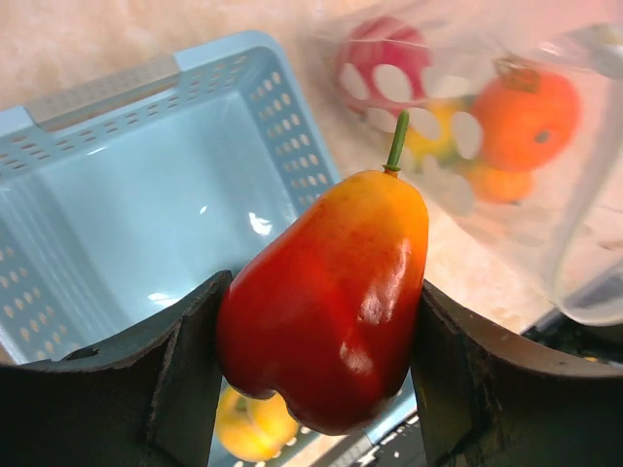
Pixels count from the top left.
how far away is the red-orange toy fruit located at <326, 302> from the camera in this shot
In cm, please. 10.0cm
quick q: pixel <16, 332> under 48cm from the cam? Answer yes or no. yes
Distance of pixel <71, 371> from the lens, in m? 0.053m
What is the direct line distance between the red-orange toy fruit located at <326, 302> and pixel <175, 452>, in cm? 5.0cm
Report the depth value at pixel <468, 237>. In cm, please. 42.4cm
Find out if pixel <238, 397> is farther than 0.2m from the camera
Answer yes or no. yes
